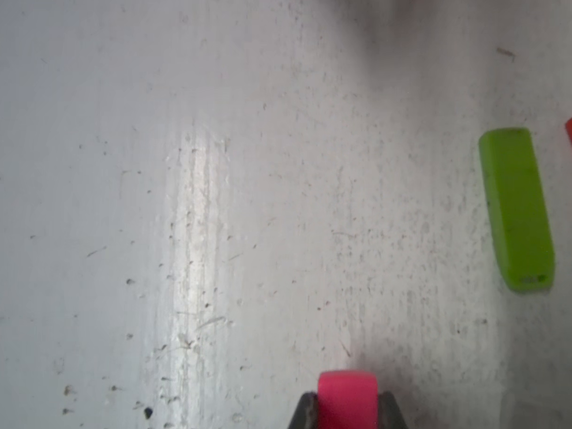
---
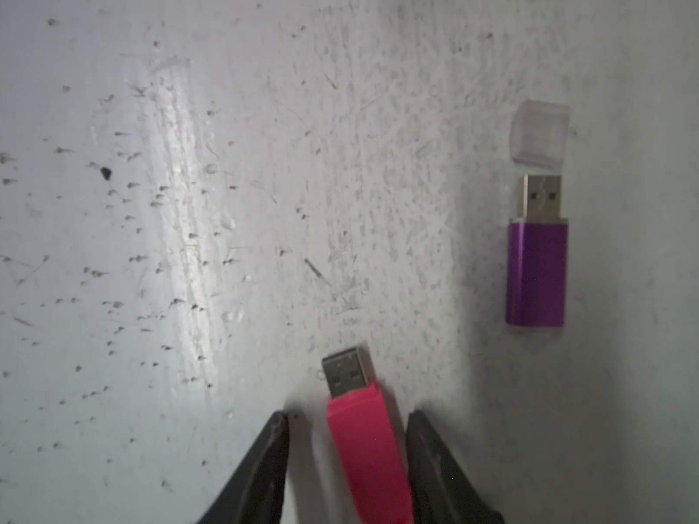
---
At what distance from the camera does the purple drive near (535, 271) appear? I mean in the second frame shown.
4 in
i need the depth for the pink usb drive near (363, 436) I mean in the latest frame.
4 in
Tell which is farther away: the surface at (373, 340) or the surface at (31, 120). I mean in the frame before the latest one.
the surface at (31, 120)
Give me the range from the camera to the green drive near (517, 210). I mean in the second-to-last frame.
4 in
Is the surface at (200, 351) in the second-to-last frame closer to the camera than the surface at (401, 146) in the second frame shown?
no
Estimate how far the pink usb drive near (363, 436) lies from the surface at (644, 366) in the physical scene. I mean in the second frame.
4 in
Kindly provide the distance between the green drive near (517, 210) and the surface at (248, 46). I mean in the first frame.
5 in
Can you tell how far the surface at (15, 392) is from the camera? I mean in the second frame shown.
4 in
